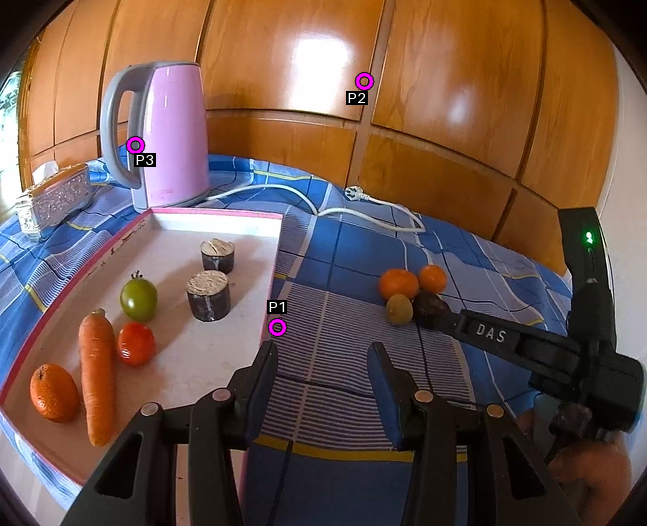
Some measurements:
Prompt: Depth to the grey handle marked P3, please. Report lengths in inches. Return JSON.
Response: {"value_in": 9.4}

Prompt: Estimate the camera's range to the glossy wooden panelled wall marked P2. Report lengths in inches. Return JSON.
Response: {"value_in": 14.4}

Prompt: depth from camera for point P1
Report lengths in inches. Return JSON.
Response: {"value_in": 7.7}

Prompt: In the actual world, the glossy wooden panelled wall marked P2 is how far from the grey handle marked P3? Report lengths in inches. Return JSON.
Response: {"value_in": 16.6}

